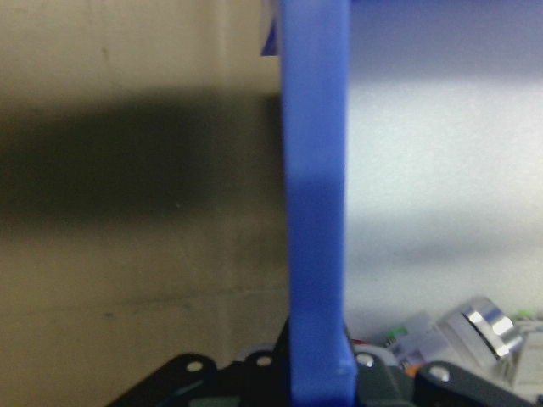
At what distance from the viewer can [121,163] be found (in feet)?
0.884

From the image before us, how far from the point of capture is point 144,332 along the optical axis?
11.87 inches

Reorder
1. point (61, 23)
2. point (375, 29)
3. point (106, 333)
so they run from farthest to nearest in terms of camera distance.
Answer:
point (106, 333), point (61, 23), point (375, 29)

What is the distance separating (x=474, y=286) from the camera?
0.675 ft

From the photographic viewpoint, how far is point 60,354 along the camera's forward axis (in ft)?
0.961

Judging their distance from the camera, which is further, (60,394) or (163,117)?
(60,394)

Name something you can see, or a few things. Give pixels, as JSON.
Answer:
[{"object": "blue bin wall", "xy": [313, 211]}]

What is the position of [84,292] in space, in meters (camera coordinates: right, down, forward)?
(-0.139, 0.064, 0.285)

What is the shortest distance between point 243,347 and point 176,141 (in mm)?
185

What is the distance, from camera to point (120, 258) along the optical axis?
0.934ft

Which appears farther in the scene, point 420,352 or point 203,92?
point 203,92

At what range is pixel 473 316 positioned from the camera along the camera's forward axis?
7.93 inches

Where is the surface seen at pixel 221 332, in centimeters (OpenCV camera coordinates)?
(-4.2, 10.3, 31.4)

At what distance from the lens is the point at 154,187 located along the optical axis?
0.910 ft

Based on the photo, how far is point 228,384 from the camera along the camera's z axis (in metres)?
0.103

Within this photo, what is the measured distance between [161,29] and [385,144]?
169mm

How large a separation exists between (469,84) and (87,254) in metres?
0.260

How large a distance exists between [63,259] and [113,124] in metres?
0.102
